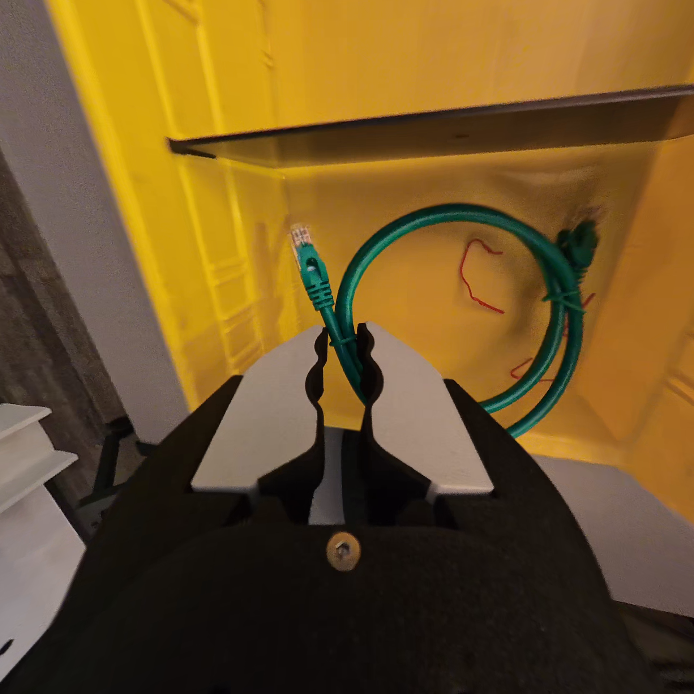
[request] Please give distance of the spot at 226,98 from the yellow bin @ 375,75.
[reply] 7.3 centimeters.
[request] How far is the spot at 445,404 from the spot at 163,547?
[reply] 7.3 centimeters.
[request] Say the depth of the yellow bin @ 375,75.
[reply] 14.3 centimeters.
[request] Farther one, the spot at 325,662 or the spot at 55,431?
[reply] The spot at 55,431.
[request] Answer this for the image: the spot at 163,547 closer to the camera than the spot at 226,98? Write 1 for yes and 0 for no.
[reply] 1
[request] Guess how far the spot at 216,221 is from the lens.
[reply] 12.6 centimeters.
